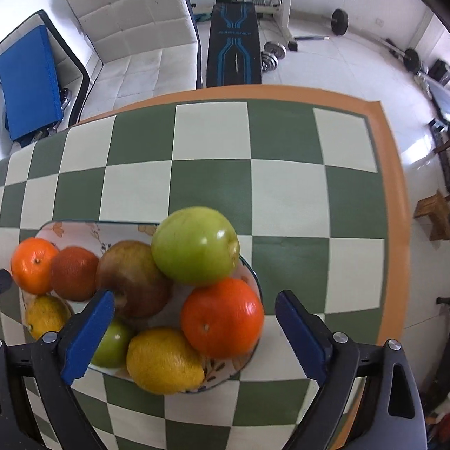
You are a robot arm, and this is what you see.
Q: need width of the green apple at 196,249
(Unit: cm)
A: About 5.6cm, judging by the image.
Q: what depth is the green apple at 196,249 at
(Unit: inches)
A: About 5.1in.
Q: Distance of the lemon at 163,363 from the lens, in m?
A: That's 0.133m.
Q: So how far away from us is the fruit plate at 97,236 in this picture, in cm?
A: Roughly 20.0cm from the viewpoint.
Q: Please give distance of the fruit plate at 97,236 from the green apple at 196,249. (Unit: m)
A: Estimated: 0.121m.
